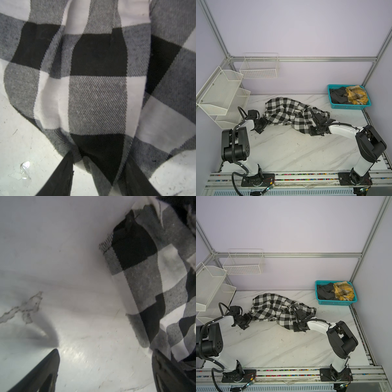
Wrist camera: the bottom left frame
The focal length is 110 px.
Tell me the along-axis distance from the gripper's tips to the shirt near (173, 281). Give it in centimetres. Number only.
4.6
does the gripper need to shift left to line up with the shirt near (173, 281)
nope
